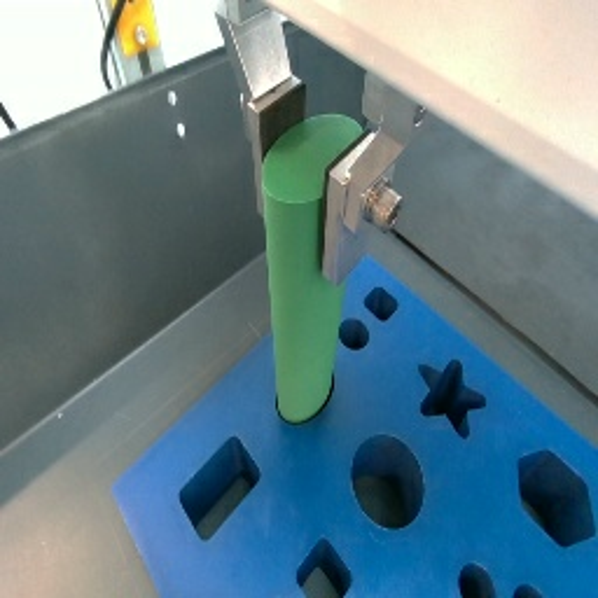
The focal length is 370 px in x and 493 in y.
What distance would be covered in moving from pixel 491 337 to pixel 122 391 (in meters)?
0.327

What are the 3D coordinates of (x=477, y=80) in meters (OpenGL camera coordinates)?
(0.035, 0.031, -0.068)

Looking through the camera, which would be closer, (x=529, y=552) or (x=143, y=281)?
(x=529, y=552)

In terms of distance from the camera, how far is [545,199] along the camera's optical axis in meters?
0.320

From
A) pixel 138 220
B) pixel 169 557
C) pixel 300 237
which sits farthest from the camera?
pixel 138 220

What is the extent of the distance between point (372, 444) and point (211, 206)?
0.208 metres

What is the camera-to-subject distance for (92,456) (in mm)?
274

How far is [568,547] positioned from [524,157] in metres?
0.208

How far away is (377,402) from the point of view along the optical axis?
242 mm

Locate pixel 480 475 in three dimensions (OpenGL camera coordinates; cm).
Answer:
(11.3, -8.0, -21.8)

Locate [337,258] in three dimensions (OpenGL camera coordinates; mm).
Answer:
(16, 11, -127)

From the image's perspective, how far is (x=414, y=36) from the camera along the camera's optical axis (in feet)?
0.241

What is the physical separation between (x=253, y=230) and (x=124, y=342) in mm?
144

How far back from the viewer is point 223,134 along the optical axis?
0.320 meters

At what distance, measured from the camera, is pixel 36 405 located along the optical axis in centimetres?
28.2

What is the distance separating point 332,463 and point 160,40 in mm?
296

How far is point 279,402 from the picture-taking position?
230mm

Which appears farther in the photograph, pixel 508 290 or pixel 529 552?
pixel 508 290

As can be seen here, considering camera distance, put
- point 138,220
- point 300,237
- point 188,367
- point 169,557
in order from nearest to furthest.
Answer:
point 300,237, point 169,557, point 138,220, point 188,367

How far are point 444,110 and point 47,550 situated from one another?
0.300 meters

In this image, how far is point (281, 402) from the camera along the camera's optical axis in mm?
225

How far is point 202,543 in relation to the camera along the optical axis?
0.198 metres

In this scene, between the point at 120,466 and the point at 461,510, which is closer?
the point at 461,510
